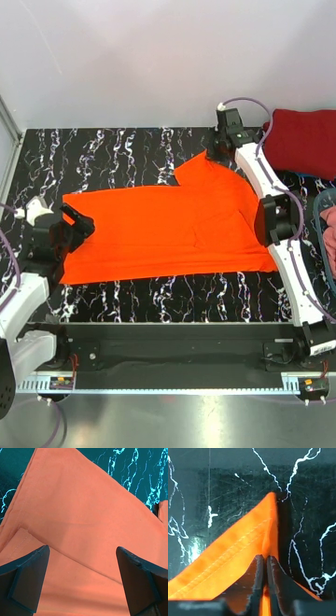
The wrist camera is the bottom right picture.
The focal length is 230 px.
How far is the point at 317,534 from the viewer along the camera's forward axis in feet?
0.481

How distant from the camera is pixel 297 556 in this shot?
154 mm

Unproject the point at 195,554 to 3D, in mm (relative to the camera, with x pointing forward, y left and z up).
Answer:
(184, 44, -18)

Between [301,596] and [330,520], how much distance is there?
2.93 inches

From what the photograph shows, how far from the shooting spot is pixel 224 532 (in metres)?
0.171

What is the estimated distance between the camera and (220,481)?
166 mm

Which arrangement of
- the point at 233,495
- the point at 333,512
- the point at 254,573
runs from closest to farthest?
the point at 254,573 → the point at 333,512 → the point at 233,495

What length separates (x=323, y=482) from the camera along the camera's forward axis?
14.0cm

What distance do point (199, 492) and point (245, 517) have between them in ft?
0.134

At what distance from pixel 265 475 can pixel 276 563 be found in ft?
0.203

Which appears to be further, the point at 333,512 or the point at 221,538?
the point at 221,538

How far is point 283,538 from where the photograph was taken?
0.155 meters

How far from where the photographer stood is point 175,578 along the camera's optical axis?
0.635ft

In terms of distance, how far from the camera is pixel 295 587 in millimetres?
91

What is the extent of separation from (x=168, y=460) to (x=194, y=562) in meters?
0.080

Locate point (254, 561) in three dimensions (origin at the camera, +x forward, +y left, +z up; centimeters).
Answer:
(13.0, -0.1, -1.6)

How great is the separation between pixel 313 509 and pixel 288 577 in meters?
0.059

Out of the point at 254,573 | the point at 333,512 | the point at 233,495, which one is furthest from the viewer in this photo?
the point at 233,495

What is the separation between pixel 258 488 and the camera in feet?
0.514

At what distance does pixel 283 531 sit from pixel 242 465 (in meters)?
0.053

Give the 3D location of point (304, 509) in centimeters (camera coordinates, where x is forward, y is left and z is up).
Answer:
(14.7, -3.4, 1.5)

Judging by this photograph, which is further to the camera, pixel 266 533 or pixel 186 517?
pixel 186 517

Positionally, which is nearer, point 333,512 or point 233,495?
point 333,512
